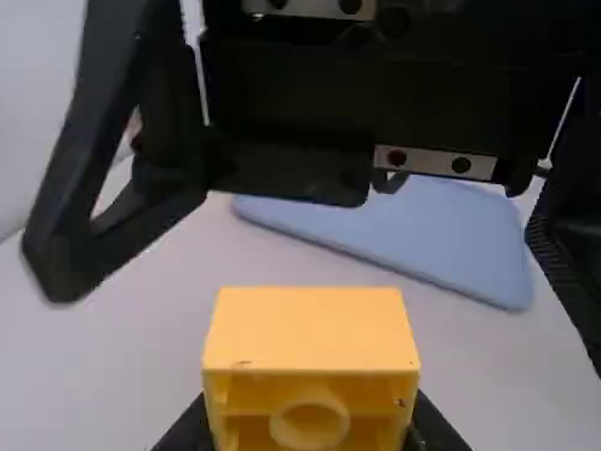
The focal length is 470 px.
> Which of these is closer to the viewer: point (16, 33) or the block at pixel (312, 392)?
The block at pixel (312, 392)
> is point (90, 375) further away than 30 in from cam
Nope
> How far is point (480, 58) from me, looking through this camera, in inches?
4.5 in
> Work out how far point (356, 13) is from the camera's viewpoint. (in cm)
12.1 cm
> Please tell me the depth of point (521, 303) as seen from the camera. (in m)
0.541 m
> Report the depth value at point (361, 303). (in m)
0.082 m
